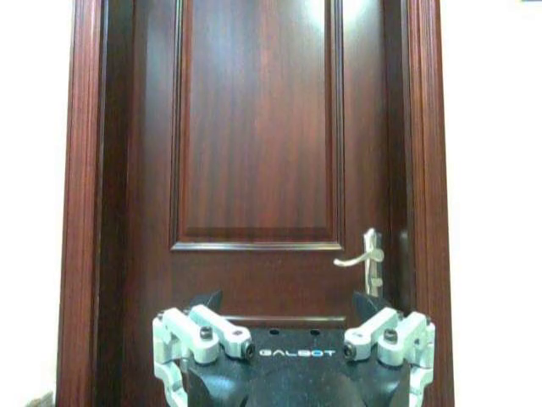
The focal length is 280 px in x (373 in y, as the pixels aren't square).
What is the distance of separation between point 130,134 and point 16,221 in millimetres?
293

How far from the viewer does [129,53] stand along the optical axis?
2.421 ft

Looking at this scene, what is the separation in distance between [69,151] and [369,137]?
0.727m

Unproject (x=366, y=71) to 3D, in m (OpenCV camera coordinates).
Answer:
(0.240, -0.269, 0.735)

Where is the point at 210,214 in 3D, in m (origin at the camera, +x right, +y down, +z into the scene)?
(-0.173, 0.016, 0.722)

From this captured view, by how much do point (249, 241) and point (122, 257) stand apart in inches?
12.82

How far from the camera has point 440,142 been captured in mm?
595

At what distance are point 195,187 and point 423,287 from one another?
22.54 inches

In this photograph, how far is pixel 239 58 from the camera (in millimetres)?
755

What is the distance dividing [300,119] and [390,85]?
238 millimetres

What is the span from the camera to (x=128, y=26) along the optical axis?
0.733 metres

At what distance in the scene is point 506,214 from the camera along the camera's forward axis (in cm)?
60.0

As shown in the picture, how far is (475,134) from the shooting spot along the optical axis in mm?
614

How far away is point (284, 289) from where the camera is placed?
0.701 meters

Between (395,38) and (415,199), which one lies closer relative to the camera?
(415,199)

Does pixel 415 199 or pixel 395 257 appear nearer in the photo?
pixel 415 199

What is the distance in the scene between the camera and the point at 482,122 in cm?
61.5

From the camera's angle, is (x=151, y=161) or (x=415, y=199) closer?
(x=415, y=199)

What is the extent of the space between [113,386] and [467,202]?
2.892 ft

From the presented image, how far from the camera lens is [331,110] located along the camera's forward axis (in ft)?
2.404

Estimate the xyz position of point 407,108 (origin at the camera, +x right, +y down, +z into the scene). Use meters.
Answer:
(0.301, -0.166, 0.629)
